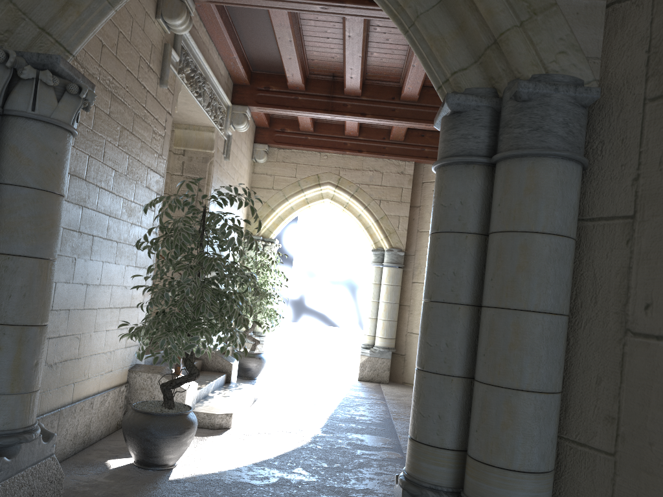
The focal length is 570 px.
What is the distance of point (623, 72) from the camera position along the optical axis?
1733mm

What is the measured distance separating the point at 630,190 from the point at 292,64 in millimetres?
4238

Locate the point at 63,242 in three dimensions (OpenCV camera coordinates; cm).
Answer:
(-134, -16, 286)

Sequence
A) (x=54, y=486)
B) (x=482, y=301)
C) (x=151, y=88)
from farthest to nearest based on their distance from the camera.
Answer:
1. (x=151, y=88)
2. (x=54, y=486)
3. (x=482, y=301)

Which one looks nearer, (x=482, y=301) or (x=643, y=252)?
(x=643, y=252)

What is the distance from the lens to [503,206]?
1753 millimetres

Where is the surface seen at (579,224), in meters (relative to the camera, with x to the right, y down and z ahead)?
(0.78, -0.16, 1.81)

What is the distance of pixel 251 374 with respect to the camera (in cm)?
652

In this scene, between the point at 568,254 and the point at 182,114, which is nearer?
the point at 568,254

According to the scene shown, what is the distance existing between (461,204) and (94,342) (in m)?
2.42

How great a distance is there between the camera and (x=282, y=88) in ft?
19.7

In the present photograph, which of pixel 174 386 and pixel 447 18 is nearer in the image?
pixel 447 18

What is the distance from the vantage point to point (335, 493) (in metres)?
3.05

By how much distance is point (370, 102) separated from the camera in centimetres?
598

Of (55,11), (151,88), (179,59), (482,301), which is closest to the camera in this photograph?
(482,301)

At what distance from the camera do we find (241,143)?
22.1 ft

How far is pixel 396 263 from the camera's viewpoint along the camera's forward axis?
7497 millimetres

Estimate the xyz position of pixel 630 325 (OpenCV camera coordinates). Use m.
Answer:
(0.84, 0.14, 1.62)

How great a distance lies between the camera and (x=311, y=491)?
9.97 feet

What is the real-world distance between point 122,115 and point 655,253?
2.93 meters

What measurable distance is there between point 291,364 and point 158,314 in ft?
17.7

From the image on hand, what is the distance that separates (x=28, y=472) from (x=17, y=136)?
1150 mm

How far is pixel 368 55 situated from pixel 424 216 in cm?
272
